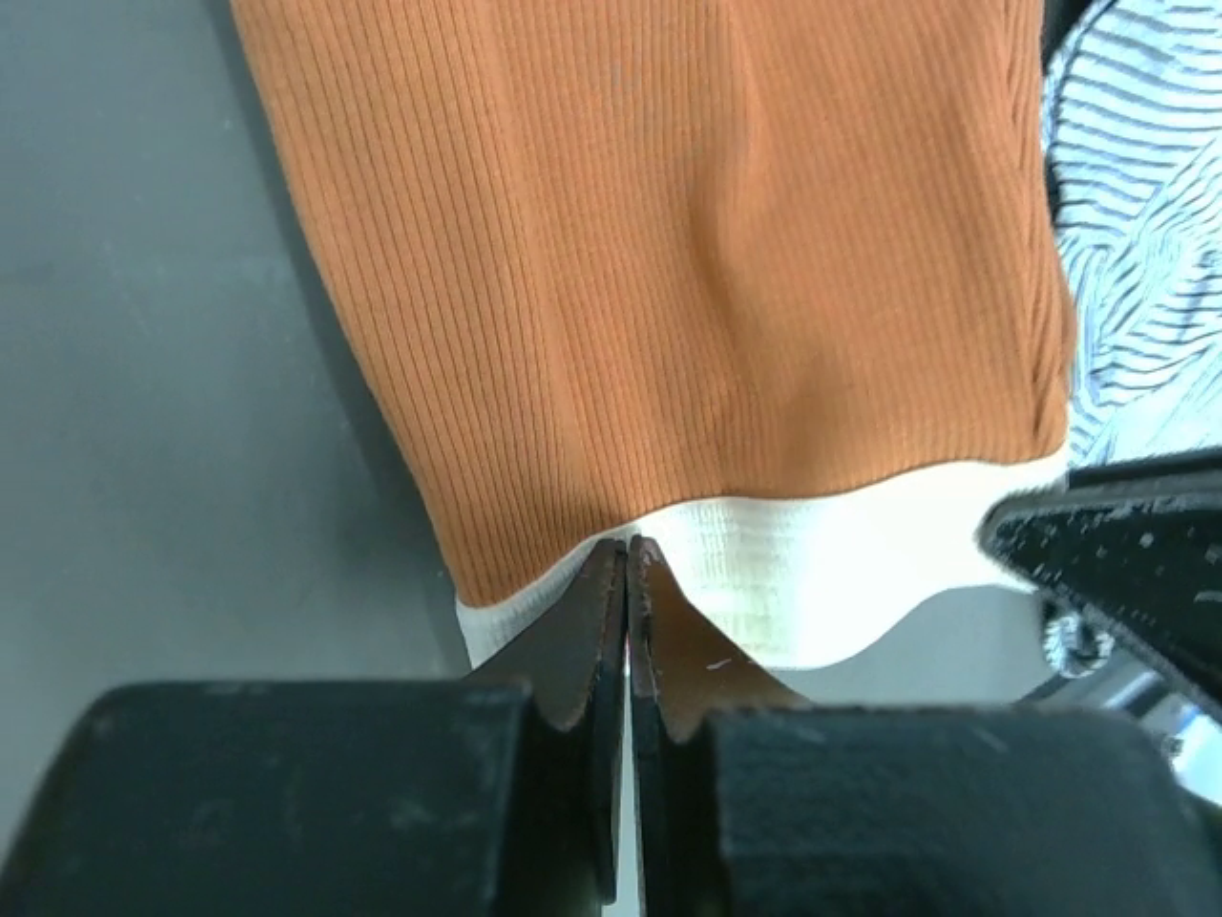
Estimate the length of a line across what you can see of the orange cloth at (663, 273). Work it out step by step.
Actual span ≈ 12.0 cm
Endpoints: (334, 305), (1051, 236)
Span in pixels = √((1051 − 334)² + (305 − 236)²) = 720 px
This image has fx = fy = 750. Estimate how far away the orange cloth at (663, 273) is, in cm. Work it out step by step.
Distance = focal length × actual span / span in pixels = 750 × 12.0 / 720 = 12.5 cm
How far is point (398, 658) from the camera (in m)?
0.14
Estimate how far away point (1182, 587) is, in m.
0.12
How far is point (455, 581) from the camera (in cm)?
12.8
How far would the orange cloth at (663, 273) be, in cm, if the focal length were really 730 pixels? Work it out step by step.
Distance = focal length × actual span / span in pixels = 730 × 12.0 / 720 = 12.2 cm
